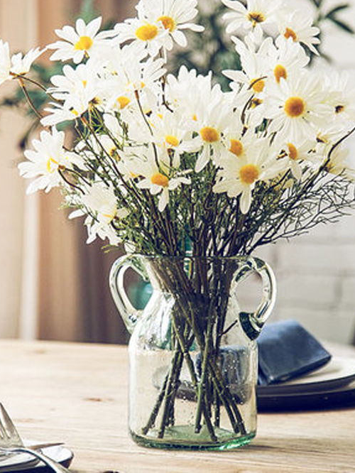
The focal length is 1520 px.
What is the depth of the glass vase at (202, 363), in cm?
157.6
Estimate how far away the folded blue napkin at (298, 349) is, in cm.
190.4
